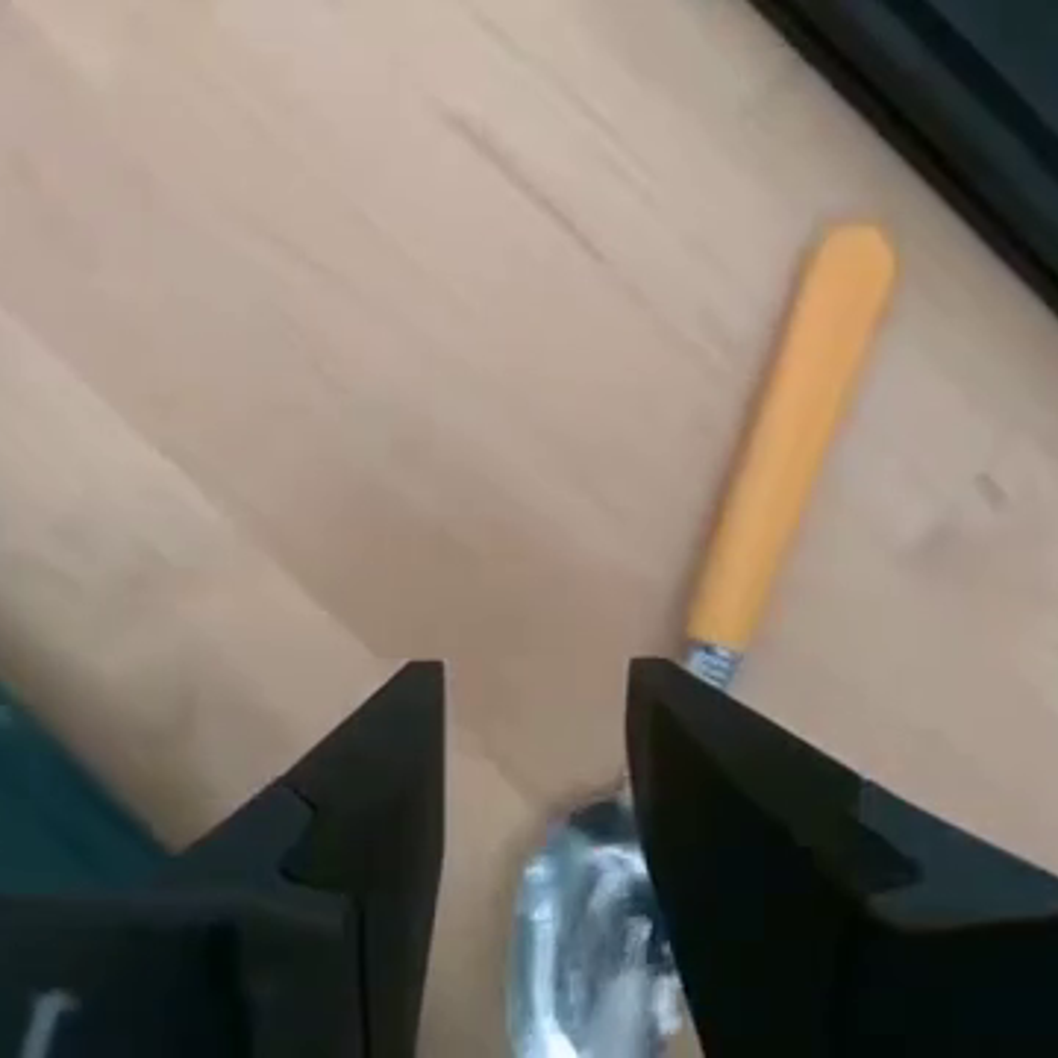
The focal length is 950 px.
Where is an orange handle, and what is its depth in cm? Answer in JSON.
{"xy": [783, 442], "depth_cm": 20.4}
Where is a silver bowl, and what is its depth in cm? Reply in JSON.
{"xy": [568, 883], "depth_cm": 20.2}
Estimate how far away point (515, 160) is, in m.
0.21
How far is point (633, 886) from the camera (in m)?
0.20
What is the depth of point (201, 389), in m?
0.20
